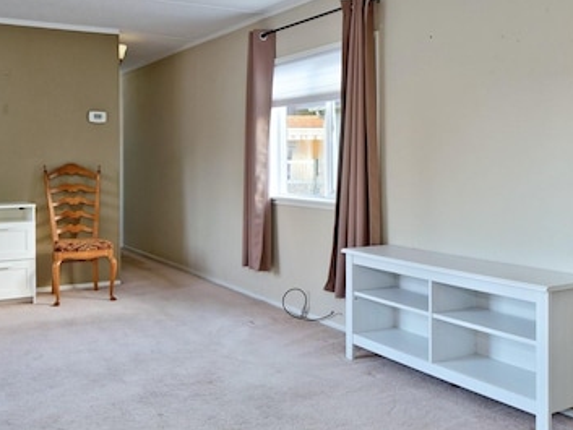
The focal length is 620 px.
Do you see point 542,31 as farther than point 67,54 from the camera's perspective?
No

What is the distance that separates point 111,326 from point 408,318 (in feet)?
6.66

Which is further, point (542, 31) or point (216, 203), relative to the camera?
point (216, 203)

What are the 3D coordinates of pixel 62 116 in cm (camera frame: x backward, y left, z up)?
(-544, 205, 91)

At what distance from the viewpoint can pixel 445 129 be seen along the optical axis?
3.59m

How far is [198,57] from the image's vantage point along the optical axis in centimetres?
609

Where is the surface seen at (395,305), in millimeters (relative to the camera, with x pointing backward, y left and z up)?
(-3520, -583, -490)

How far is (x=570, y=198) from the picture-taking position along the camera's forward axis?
9.90 feet

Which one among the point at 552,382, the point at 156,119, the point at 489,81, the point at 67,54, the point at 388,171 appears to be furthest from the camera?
the point at 156,119

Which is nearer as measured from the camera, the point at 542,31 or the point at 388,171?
the point at 542,31

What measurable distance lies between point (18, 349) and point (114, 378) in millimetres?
878

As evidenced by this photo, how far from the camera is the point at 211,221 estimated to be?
19.7 ft

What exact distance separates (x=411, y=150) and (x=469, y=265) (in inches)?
34.4

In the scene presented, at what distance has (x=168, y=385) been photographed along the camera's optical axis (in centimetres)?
324

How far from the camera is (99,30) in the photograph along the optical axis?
554cm

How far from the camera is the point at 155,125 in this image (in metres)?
7.07

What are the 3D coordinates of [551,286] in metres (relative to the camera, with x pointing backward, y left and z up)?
(-2.72, -1.08, -0.29)

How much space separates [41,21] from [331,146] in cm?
283

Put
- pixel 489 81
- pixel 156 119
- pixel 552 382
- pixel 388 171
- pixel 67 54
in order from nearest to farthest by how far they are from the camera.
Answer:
pixel 552 382
pixel 489 81
pixel 388 171
pixel 67 54
pixel 156 119

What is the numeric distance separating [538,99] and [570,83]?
0.17m

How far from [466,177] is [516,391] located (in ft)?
3.73

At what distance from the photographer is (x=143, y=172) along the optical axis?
294 inches

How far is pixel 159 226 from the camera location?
23.3 feet
